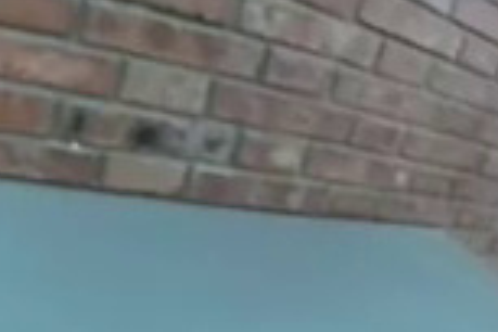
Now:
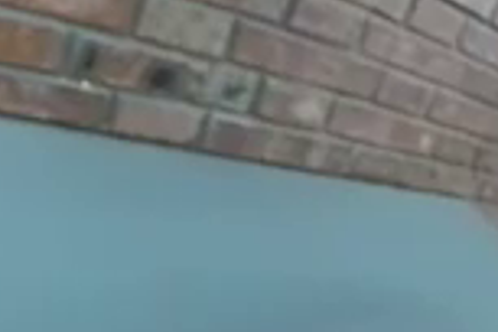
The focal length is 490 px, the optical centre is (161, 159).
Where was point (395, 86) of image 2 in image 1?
[368, 128]
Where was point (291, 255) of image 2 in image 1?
[270, 299]
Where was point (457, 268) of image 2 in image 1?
[432, 299]
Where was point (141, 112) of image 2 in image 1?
[128, 168]
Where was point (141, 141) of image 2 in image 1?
[130, 195]
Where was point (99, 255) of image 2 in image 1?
[93, 310]
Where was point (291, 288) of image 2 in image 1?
[270, 330]
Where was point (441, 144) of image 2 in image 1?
[416, 179]
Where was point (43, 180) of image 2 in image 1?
[40, 241]
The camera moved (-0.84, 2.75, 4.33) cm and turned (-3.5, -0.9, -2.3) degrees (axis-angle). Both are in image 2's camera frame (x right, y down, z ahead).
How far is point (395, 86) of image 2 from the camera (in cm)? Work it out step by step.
Match in image 1: (368, 128)
Lens distortion: too large to triangulate
Depth by eye ≈ 66.1 cm
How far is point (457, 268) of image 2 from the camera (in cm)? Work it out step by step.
Match in image 1: (432, 299)
Lens distortion: too large to triangulate
Depth by eye ≈ 55.1 cm
